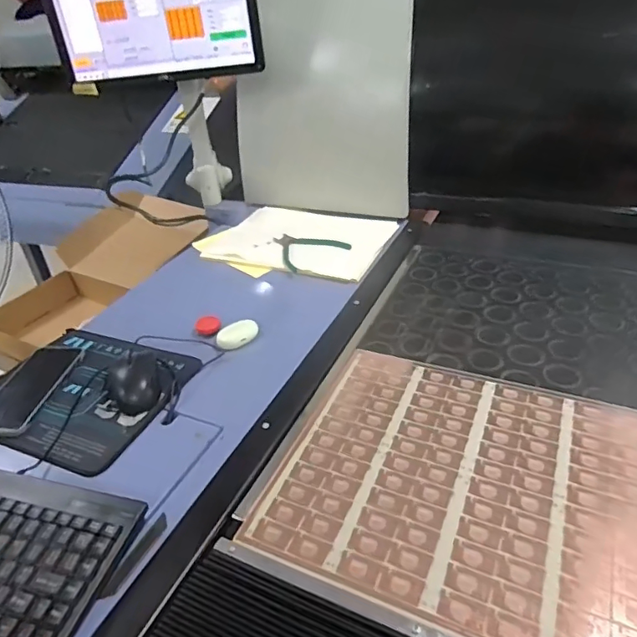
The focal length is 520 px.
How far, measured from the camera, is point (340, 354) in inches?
27.53

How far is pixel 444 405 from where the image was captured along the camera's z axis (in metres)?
0.607

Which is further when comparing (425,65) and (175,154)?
(175,154)

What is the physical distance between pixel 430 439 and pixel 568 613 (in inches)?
7.60

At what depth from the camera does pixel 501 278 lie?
82.6 centimetres

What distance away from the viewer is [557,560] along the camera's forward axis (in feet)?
1.465

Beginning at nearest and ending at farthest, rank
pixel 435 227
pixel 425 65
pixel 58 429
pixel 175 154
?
pixel 58 429 → pixel 435 227 → pixel 425 65 → pixel 175 154

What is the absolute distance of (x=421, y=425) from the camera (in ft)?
1.913

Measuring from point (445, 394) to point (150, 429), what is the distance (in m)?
0.348

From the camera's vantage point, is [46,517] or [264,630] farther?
[46,517]

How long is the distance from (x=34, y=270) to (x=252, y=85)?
1.701 m

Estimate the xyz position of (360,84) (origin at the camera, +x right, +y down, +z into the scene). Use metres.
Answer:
(0.081, -0.452, 0.990)

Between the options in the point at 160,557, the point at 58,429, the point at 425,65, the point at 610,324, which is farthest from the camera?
the point at 425,65

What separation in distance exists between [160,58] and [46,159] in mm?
1068

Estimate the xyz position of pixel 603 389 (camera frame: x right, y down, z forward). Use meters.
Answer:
(0.326, 0.081, 0.609)

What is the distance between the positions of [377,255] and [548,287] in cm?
27.7

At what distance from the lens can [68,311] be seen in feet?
4.531

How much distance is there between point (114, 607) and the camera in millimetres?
441

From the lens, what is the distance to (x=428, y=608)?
424mm

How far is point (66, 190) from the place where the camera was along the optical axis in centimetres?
175.9

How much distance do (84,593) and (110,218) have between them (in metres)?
1.256

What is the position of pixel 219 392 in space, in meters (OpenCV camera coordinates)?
(-0.123, 0.091, 0.648)

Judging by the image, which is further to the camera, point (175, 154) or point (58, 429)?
point (175, 154)
